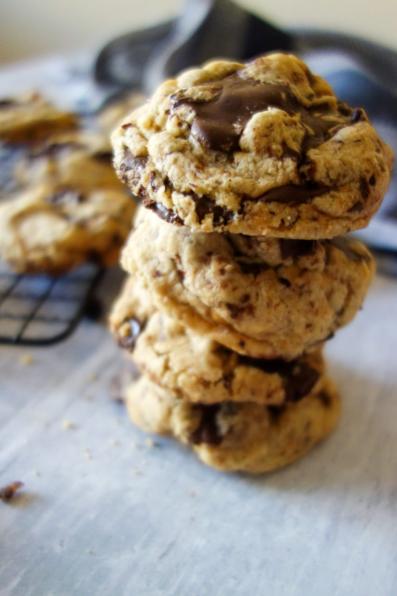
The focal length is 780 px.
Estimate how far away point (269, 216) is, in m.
0.219
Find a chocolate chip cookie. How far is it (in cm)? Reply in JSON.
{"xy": [250, 284], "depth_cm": 24.9}
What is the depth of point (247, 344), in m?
0.254
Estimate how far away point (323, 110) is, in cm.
24.6
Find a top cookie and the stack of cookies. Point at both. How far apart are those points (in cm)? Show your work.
Top cookie: pixel (255, 152), depth: about 22.3 cm
Stack of cookies: pixel (244, 257), depth: about 25.4 cm
Difference across the image: about 2.8 cm
Depth difference = 25.4 - 22.3 = 3.1 cm
Distance = sqrt(difference across the image^2 + depth difference^2) = sqrt(2.8^2 + 3.1^2) = 4.2 cm
